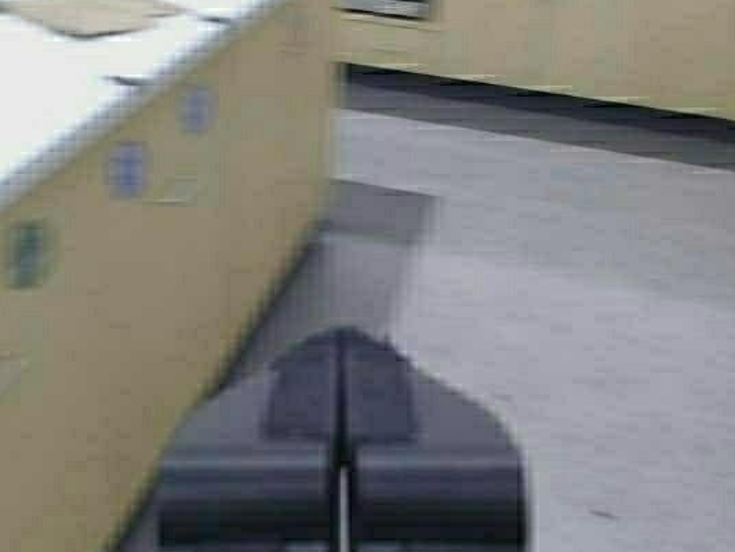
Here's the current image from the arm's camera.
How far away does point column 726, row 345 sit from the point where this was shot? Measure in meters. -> 2.324 m
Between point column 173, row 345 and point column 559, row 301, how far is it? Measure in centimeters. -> 122.9 cm
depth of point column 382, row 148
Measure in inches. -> 127.5 in
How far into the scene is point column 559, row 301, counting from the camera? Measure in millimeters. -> 2459 mm
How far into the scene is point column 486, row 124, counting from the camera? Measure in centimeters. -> 350.1 cm
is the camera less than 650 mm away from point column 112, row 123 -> No
